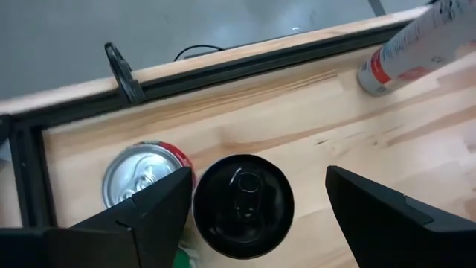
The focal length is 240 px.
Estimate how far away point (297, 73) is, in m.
0.325
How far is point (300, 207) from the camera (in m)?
0.288
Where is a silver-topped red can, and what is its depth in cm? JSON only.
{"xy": [143, 175], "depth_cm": 15.7}
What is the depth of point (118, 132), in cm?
28.2
